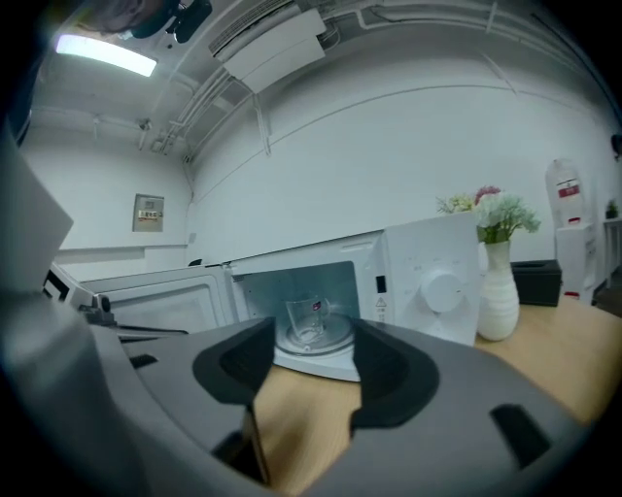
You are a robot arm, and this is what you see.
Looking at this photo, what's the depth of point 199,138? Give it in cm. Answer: Approximately 171cm.
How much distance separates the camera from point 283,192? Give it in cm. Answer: About 121cm from the camera.
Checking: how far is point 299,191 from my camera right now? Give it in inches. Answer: Estimated at 45in.
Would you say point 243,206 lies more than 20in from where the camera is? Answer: Yep.
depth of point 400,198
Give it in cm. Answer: 84cm or so.
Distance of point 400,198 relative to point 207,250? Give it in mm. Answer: About 2218mm apart.
